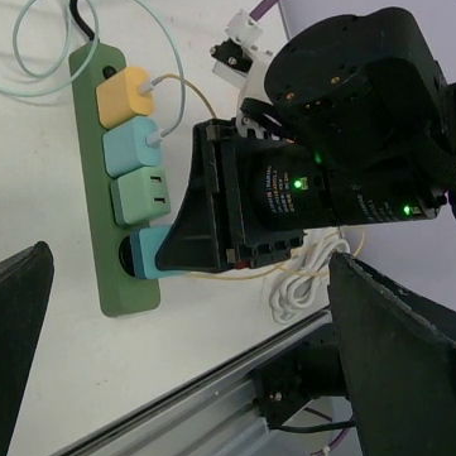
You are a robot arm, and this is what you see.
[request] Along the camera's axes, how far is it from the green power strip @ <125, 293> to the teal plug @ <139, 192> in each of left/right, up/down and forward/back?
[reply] right: 1.4cm, up: 8.4cm, back: 1.5cm
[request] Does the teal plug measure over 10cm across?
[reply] nope
